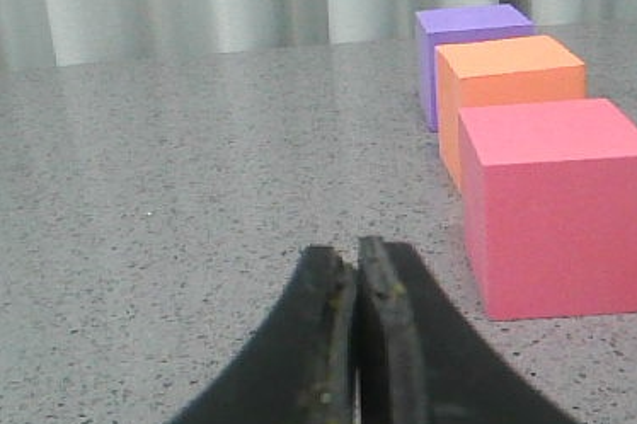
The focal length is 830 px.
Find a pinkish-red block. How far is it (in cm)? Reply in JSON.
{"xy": [562, 183], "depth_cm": 28.3}
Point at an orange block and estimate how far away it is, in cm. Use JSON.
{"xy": [516, 70], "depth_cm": 38.0}
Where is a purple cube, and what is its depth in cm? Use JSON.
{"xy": [460, 24], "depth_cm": 48.4}
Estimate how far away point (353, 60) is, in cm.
65.3
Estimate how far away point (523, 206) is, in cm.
28.6
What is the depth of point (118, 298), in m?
0.334
